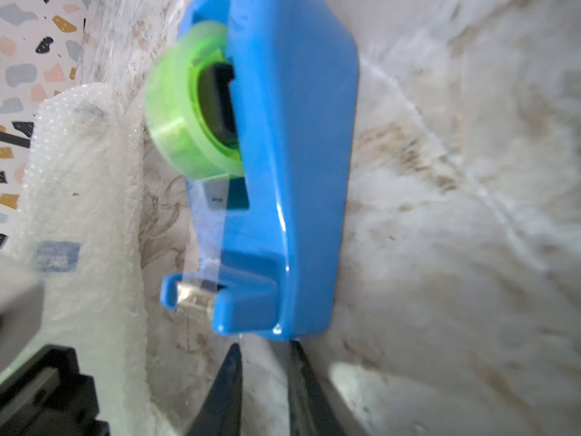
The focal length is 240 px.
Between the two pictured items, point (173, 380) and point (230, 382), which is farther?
point (173, 380)

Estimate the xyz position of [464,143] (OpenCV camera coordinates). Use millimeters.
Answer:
(51, -21, 77)

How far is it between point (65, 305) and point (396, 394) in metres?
0.188

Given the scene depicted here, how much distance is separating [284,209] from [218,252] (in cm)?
3.3

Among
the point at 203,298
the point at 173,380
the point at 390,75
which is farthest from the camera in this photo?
the point at 173,380

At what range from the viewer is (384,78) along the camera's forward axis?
9.3 cm

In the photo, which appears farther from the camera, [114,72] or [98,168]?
[114,72]

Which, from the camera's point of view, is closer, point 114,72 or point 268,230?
point 268,230

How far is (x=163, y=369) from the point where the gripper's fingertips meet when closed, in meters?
0.102

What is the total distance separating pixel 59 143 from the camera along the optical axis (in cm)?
17.6

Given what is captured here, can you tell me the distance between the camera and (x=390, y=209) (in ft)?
0.284

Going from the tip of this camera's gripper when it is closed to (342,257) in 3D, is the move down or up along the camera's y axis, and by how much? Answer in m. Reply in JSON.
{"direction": "up", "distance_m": 0.036}

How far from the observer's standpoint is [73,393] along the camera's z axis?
0.111 metres

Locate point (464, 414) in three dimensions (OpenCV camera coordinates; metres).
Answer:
(0.045, 0.048, 0.070)

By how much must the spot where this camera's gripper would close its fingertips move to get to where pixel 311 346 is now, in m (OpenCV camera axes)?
(0.017, -0.004, 0.001)

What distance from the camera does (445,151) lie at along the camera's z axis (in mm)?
80

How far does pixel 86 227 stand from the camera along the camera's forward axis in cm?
16.1

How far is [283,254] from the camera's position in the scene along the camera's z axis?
74mm

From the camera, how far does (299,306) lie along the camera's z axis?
0.077 m

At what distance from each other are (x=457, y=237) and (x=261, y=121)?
6.4cm

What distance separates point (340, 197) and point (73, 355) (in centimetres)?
15.0

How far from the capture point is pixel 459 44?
8.1 centimetres

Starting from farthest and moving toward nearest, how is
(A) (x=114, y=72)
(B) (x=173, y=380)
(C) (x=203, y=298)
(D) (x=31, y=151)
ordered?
1. (A) (x=114, y=72)
2. (D) (x=31, y=151)
3. (B) (x=173, y=380)
4. (C) (x=203, y=298)

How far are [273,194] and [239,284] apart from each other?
0.091 feet

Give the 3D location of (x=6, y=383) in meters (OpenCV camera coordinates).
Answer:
(-0.121, 0.066, 0.092)

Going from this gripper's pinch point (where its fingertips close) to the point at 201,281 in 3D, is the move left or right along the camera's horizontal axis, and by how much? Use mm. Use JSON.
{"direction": "left", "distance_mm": 20}
